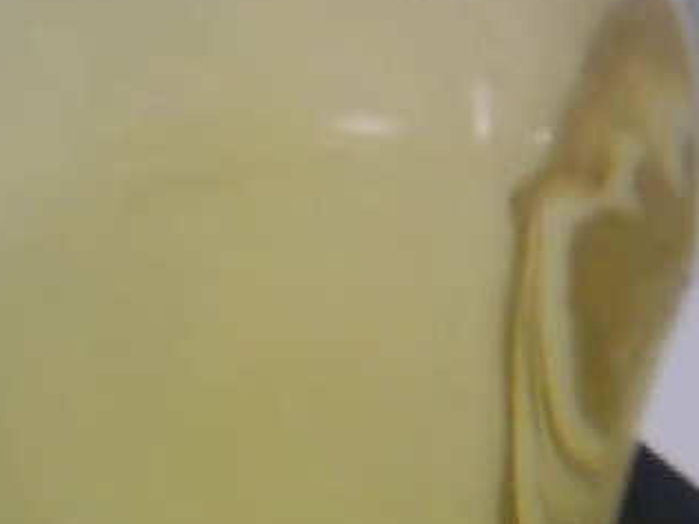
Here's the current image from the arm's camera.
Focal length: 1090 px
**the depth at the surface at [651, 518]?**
0.088 metres.

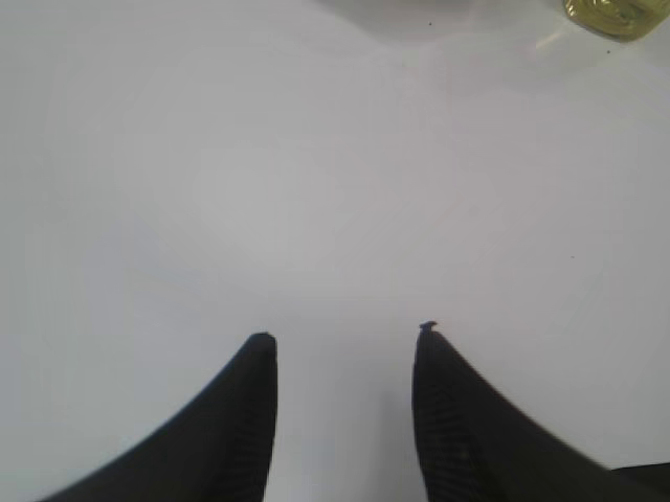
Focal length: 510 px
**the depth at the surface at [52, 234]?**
0.330 metres.

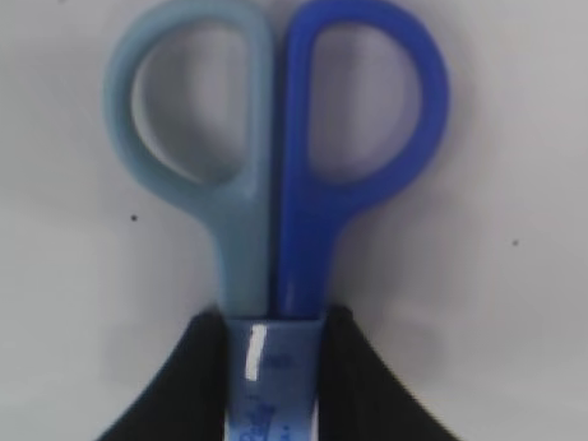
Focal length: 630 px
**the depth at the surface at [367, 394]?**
0.090 metres.

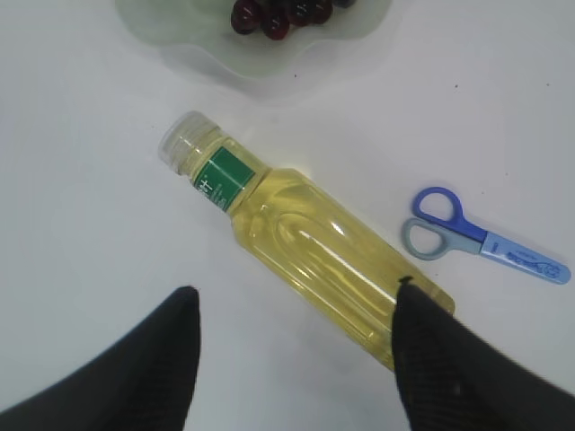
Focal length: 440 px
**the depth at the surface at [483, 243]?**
0.314 metres.

